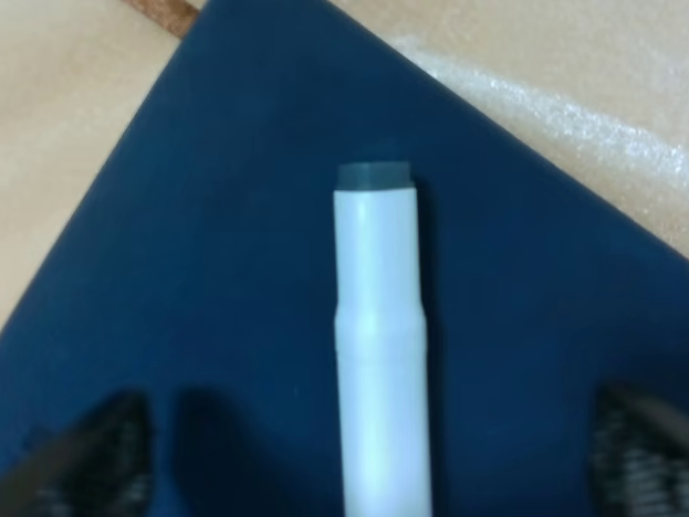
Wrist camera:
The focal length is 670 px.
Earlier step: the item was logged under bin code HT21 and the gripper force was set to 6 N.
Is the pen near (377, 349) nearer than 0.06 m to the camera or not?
No
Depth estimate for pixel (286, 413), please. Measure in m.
Approximately 0.156 m
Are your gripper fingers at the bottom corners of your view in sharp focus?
No, they look blurry and out of focus.
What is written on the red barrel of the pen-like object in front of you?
The barrel is white, with no visible writing.
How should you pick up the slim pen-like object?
Close your fingers gently on both sides of its barrel so it doesn't roll or slip away.
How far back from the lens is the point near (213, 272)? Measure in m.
Approximately 0.150 m
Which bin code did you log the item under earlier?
I logged the item under bin code HT21.
